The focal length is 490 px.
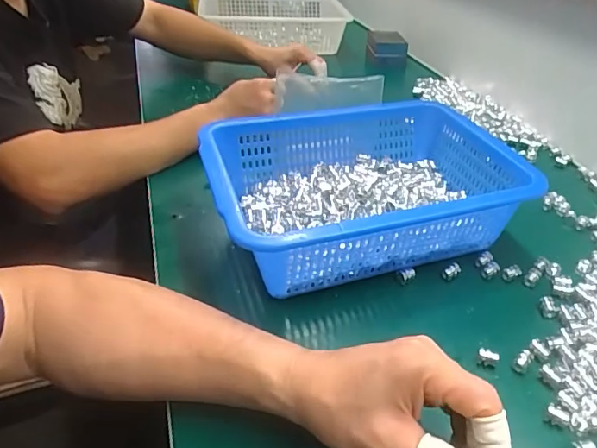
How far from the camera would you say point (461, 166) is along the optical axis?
21.78 inches

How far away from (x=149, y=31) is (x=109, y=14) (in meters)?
0.122

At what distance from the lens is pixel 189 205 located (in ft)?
1.878

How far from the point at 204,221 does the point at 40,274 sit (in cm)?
18.9

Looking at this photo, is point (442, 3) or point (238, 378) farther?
point (442, 3)

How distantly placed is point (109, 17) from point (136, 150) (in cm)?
29.7

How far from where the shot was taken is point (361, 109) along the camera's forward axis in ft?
1.878

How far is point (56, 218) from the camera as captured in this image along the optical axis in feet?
2.094

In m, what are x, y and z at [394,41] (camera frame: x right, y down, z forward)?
(0.198, -0.374, 0.965)

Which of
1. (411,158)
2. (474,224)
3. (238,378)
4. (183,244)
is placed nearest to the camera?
(238,378)

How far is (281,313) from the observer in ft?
1.482

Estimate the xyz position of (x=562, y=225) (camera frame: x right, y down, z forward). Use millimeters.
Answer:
(310, 3, 539)

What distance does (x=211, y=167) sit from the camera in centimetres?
44.9

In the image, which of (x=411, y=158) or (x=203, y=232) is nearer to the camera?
(x=203, y=232)

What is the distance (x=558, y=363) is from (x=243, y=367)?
0.812ft

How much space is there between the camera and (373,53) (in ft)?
3.193

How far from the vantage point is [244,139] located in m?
0.539

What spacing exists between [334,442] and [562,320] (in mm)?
249

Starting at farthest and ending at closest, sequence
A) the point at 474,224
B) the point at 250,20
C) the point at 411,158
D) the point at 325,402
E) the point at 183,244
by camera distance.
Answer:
the point at 250,20, the point at 411,158, the point at 183,244, the point at 474,224, the point at 325,402

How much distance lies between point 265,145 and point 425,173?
0.192 meters

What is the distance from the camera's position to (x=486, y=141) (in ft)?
1.706

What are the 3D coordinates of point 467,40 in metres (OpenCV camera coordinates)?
(0.395, -0.432, 1.081)

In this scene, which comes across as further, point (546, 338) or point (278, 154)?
point (278, 154)
